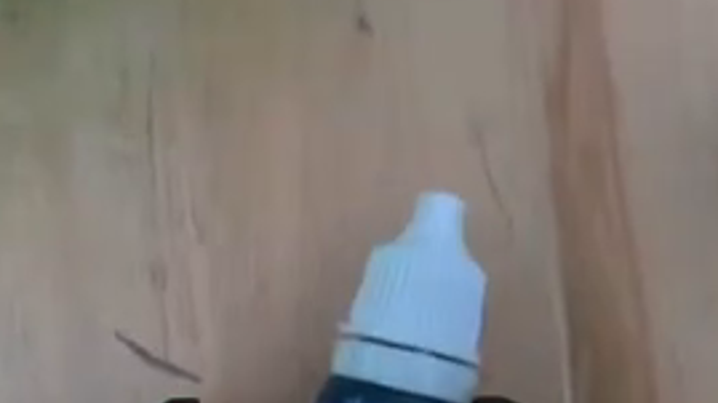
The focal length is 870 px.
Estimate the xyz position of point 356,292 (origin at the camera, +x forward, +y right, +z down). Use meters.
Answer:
(0.116, -0.001, 0.012)

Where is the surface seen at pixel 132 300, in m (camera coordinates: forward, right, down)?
(0.116, -0.031, 0.014)

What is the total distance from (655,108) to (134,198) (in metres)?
0.071

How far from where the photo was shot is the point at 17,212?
11.8 centimetres

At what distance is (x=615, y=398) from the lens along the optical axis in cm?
11.4

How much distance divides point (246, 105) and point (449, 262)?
0.119 feet

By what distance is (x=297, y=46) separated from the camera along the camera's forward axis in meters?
0.123

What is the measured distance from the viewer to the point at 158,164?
120mm

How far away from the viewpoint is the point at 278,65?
0.403 feet

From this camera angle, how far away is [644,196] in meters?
0.120

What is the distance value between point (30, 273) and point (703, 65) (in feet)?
0.314

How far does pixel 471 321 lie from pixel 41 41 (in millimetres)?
73

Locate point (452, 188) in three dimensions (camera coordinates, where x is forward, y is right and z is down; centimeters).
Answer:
(12.0, 1.2, -0.2)

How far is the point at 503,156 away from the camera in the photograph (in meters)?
0.121

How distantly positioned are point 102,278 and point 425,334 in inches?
1.78

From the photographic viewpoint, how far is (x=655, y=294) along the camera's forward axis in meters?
0.117

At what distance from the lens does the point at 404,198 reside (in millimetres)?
119
